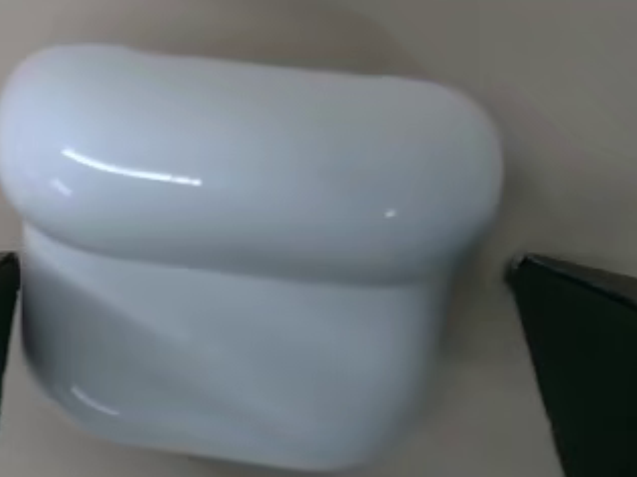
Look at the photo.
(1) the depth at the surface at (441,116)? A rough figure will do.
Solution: Roughly 8 centimetres
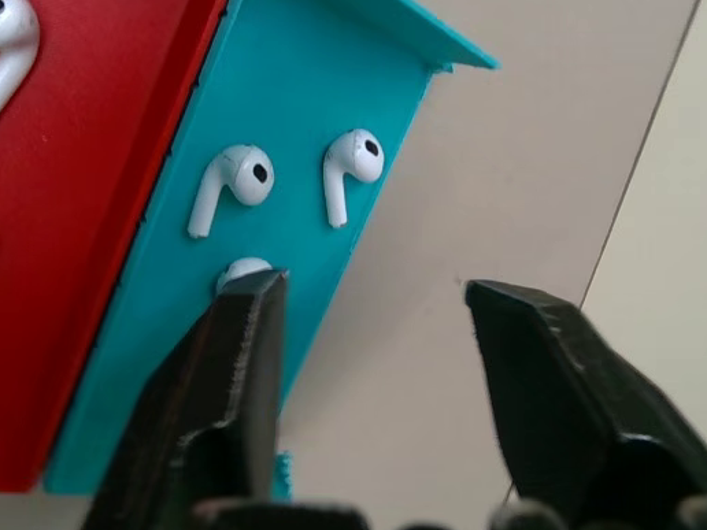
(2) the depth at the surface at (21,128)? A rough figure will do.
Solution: Roughly 11 centimetres
